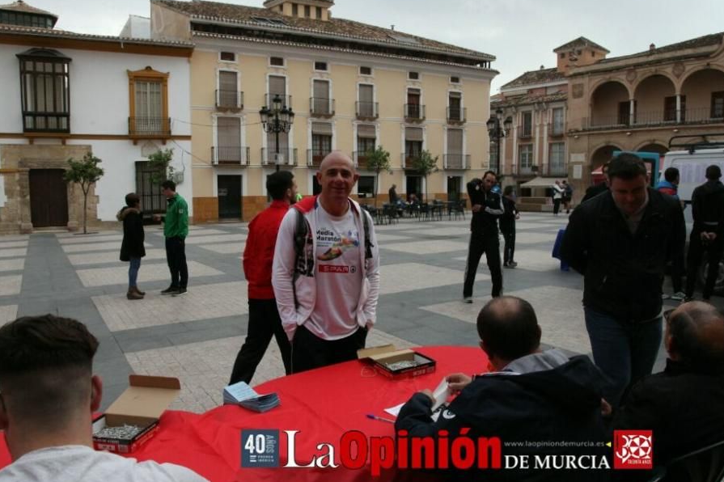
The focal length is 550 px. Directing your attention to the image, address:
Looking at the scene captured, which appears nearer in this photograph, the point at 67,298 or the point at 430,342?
the point at 430,342

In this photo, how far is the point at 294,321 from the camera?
3.05 meters

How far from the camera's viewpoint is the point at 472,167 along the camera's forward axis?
35196mm

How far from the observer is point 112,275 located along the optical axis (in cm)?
1014

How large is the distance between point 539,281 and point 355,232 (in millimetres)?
6663

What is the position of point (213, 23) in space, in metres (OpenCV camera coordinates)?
(-7.40, -10.86, 27.26)

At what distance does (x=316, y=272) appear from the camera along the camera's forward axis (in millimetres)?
3099

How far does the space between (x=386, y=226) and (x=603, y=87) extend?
864 inches

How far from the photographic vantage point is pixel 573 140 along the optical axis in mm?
35449

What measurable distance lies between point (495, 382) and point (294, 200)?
3021 mm

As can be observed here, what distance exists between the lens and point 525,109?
4804 cm

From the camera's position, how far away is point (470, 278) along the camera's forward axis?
7443 mm

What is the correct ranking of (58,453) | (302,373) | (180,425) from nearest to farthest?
(58,453) < (180,425) < (302,373)

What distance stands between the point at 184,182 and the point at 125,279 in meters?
17.2

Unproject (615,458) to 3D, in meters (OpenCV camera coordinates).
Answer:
(0.85, 0.73, 1.88)

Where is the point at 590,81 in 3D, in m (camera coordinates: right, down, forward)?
(14.30, -9.99, 34.62)

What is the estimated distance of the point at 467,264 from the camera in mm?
7470

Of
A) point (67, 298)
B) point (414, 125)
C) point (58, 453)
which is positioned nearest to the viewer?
point (58, 453)

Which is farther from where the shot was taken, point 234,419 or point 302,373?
point 302,373

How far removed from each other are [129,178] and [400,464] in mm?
25236

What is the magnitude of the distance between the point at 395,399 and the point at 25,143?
82.6ft

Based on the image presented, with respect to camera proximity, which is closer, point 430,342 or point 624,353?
point 624,353

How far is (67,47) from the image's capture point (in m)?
23.1
